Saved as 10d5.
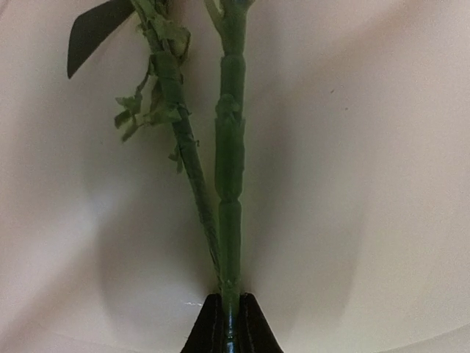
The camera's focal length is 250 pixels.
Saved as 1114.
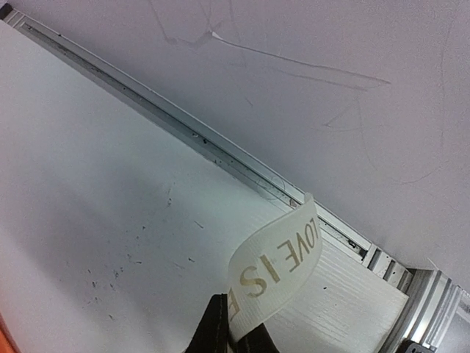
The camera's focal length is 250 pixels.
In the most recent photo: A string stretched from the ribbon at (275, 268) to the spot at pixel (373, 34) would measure 97 mm.
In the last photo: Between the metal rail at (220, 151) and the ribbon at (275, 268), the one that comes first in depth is the ribbon.
